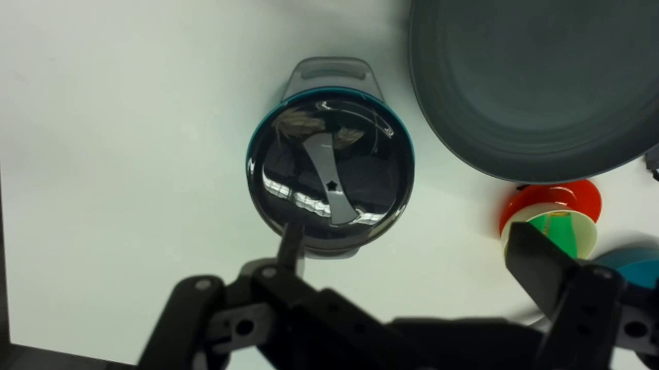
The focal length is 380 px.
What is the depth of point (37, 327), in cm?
42.7
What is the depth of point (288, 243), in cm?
13.5
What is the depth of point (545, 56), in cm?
30.2
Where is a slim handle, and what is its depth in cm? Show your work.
Position in the image: (326, 167)
Opposite edges: (315, 134), (347, 223)
Span in pixels = sqrt((347 - 315)^2 + (223 - 134)^2) = 95 px
Physical span: about 6.6 cm
Depth = focal length * physical span / span in pixels = 380 * 6.6 / 95 = 26.4 cm
